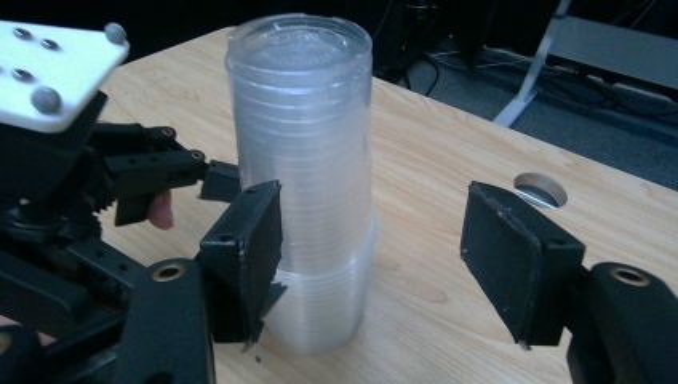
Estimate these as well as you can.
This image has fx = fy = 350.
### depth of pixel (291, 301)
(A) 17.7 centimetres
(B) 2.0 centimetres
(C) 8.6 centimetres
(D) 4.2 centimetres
A

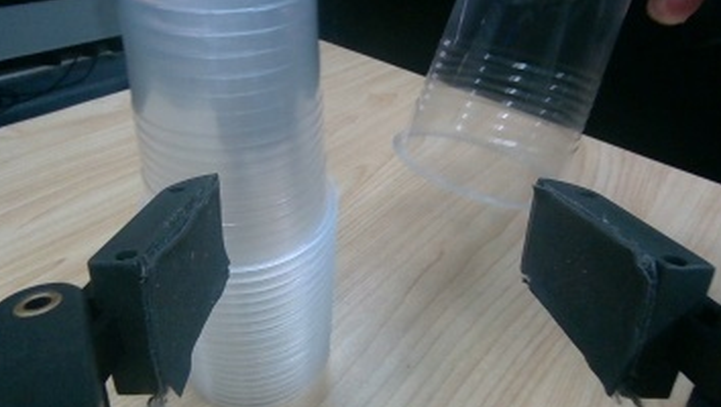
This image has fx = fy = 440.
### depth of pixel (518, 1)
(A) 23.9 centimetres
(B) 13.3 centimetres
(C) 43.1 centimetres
B

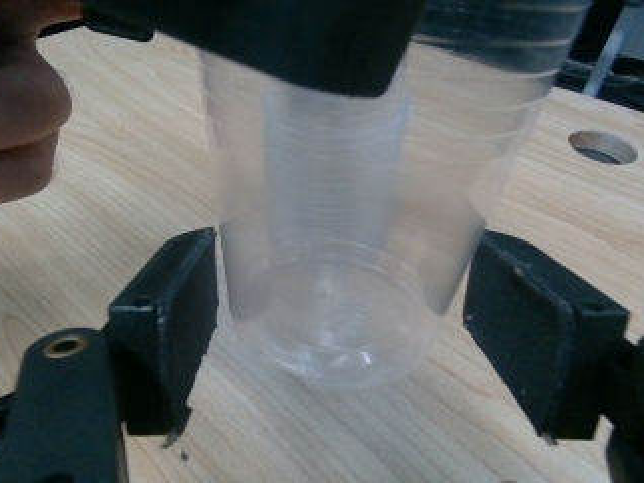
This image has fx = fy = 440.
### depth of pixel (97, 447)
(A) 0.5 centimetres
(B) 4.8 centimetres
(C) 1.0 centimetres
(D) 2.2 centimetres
B

